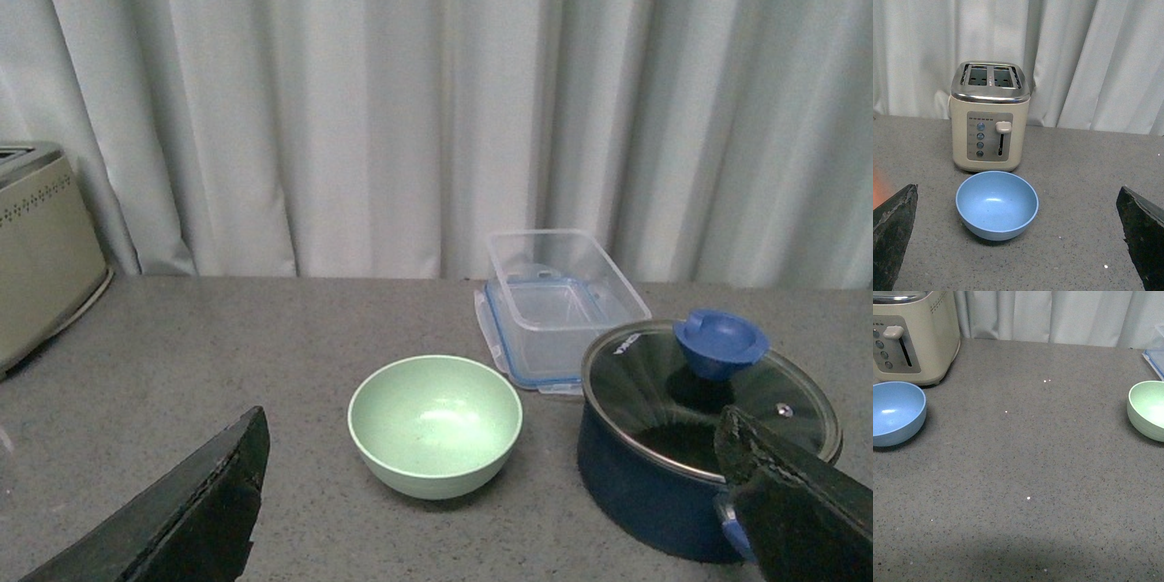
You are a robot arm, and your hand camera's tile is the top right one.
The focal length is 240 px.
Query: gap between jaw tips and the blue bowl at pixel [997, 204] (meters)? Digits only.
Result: 0.356
